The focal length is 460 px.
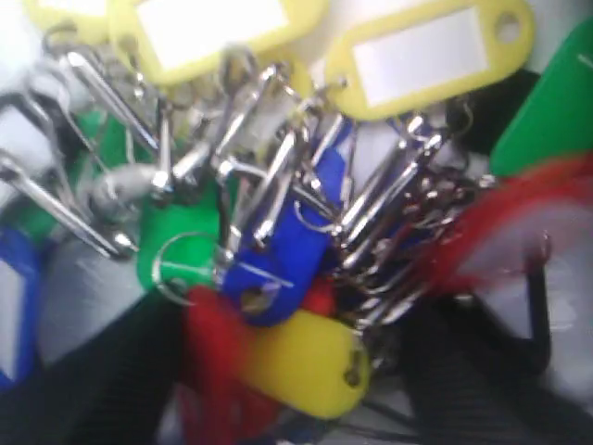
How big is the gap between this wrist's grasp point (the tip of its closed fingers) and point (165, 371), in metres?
0.034

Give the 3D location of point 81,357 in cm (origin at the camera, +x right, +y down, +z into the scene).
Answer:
(-3.7, 2.7, 8.0)

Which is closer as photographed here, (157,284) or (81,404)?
(81,404)

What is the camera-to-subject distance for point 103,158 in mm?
102

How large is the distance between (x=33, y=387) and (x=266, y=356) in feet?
0.147

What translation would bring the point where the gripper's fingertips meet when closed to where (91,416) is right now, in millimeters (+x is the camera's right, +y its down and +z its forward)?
(-29, -1, -53)

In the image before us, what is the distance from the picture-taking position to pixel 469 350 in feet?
0.294

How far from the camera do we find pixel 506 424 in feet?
0.225

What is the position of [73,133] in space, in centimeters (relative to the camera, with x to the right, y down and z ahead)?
(-4.9, -1.5, 10.2)

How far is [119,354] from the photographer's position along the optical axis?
0.269 feet

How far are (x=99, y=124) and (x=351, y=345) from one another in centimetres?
7.4

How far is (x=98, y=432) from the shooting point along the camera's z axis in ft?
0.229

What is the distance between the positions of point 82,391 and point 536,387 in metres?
0.074

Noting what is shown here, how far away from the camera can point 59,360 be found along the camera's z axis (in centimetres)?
7.9

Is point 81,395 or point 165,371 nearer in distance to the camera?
point 81,395

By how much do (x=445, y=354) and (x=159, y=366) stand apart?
60 millimetres

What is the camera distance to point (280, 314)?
0.320 ft

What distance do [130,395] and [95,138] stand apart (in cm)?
5.4

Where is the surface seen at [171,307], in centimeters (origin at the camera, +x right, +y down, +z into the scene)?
(-2.8, 2.3, 10.3)

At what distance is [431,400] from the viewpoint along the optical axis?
3.84 inches

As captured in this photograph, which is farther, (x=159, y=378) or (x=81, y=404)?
(x=159, y=378)

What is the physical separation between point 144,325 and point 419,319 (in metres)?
0.061

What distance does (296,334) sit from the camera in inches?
3.95
